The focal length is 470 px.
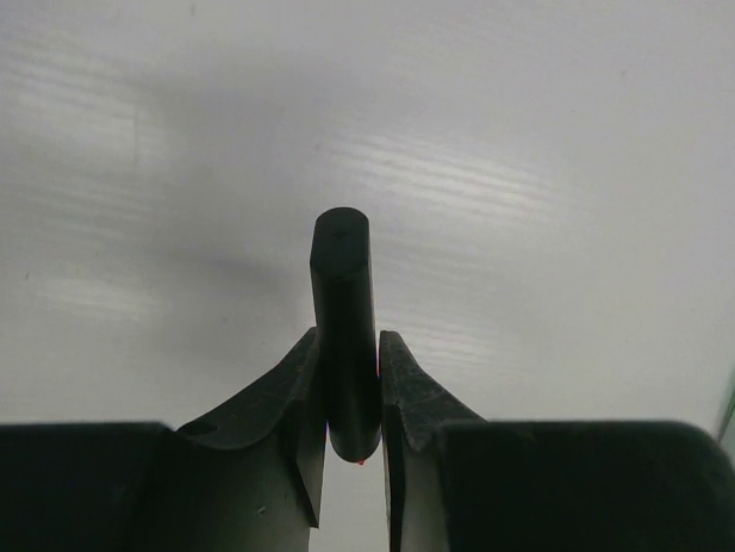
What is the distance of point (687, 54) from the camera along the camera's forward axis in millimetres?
216

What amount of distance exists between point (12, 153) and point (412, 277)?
151mm

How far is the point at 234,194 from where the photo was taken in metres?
0.17

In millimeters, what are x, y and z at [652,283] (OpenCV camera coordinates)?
(157, 4, 253)

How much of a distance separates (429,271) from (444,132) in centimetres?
5.9

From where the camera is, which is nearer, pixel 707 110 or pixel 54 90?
pixel 54 90

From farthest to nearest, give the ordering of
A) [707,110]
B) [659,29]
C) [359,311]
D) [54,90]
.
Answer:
[707,110] → [659,29] → [54,90] → [359,311]

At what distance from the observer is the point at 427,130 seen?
19.0 centimetres

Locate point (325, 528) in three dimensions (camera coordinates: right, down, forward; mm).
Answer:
(-21, 130, 236)

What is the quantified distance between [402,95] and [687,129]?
0.15 meters

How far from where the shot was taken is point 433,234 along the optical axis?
0.20m

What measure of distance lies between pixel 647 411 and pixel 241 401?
0.943ft

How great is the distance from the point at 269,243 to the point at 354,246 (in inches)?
3.71

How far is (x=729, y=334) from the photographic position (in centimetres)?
28.7

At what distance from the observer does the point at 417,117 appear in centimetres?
18.7

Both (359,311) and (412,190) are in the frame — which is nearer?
(359,311)

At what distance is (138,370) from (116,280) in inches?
1.48

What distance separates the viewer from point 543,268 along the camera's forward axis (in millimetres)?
228

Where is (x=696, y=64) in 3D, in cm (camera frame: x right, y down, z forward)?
(15.6, -10.0, 21.9)

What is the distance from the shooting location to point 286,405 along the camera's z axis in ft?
0.28

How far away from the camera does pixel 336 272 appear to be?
9.3 cm

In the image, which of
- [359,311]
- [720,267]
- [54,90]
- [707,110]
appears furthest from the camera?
[720,267]

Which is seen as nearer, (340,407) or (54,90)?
(340,407)
